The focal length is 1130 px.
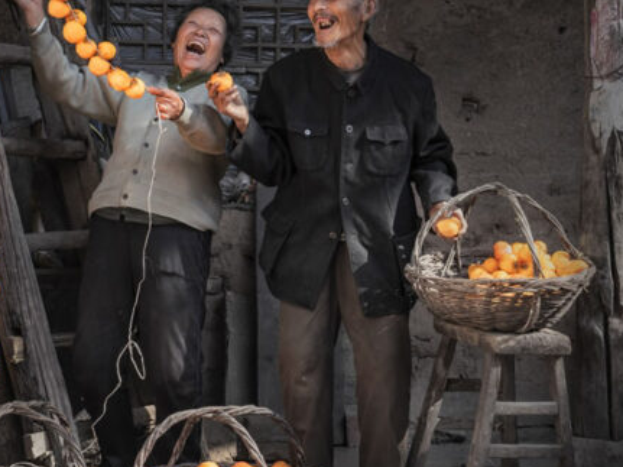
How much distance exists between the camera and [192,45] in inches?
160

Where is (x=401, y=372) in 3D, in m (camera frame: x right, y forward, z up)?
(0.31, 4.01, -0.49)

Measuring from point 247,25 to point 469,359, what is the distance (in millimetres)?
1931

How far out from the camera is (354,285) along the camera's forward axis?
3.97m

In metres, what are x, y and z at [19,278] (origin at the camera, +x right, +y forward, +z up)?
(-1.03, 3.93, -0.16)

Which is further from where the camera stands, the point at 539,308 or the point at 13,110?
the point at 13,110

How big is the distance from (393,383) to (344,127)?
0.91 m

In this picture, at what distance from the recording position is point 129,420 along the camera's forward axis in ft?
13.6

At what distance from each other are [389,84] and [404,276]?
688 millimetres

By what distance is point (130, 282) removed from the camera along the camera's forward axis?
4.06 metres

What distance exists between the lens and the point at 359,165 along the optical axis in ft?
13.1

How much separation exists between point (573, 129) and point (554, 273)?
1893mm

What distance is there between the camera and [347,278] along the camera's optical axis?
400 cm

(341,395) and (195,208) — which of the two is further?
(341,395)

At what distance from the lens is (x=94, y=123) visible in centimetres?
479

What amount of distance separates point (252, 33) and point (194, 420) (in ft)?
8.93

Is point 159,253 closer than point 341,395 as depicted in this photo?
Yes

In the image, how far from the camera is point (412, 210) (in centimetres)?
413

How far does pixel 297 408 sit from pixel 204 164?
3.08 ft

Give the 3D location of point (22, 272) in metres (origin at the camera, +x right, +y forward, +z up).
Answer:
(-1.02, 3.94, -0.14)

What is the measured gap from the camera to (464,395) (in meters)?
5.51
